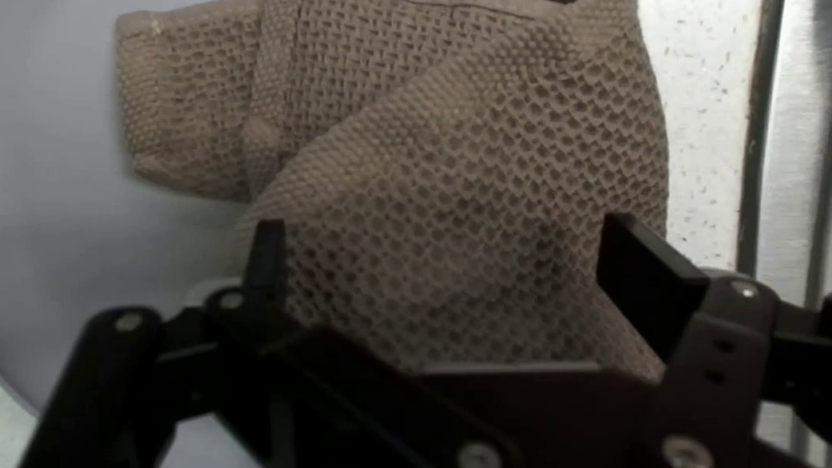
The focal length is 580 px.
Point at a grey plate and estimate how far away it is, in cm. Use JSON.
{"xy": [57, 239], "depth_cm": 23.7}
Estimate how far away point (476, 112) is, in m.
0.162
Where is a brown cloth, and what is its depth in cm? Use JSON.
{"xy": [450, 145], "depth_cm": 16.1}
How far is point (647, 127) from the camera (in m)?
0.168
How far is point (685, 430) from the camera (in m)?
0.072
